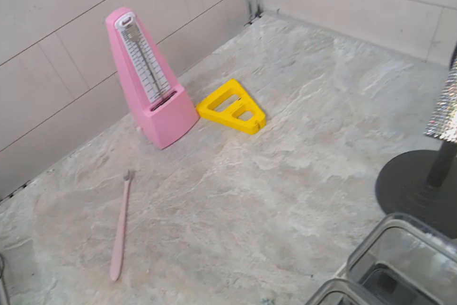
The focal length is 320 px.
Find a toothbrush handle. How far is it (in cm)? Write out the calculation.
Position in the image: (123, 211)
Endpoints: (113, 281), (129, 188)
Span in the image = sqrt((129 - 113)^2 + (281 - 188)^2) = 94 px
Real span: about 14.7 cm
Depth = focal length * real span / span in the image = 320 * 14.7 / 94 = 50.0 cm
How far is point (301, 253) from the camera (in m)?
0.396
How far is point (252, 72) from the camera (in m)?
0.634
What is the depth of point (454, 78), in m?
0.231
